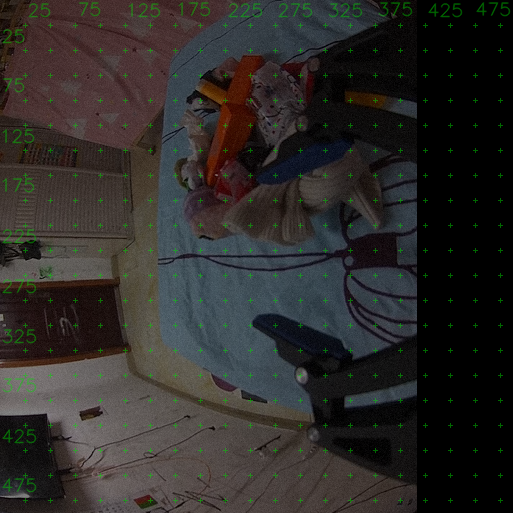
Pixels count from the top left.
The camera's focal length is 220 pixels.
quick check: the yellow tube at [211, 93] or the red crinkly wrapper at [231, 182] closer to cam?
the red crinkly wrapper
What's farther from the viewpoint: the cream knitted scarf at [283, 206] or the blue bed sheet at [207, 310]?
the blue bed sheet
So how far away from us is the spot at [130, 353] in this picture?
2.373 metres
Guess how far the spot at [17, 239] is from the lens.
1.389 metres
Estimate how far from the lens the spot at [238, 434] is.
0.881 metres
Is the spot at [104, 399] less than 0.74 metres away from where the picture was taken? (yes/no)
no
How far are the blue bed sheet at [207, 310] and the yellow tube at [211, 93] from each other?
0.256 metres
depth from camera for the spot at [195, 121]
0.228 metres
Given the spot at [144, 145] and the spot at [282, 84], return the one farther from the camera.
the spot at [144, 145]
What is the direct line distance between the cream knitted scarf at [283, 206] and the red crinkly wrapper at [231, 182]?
0.045 metres
